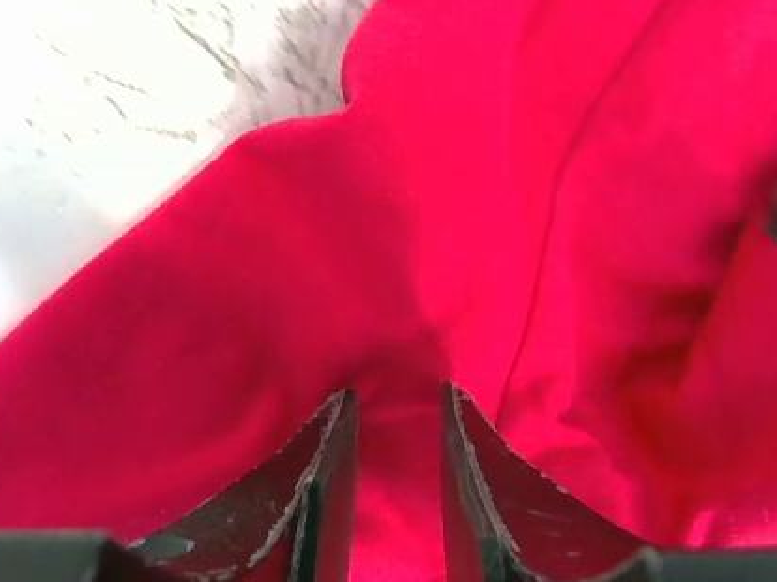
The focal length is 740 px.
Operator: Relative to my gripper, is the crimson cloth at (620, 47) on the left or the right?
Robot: right
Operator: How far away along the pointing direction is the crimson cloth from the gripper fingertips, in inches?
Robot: 2.5 inches
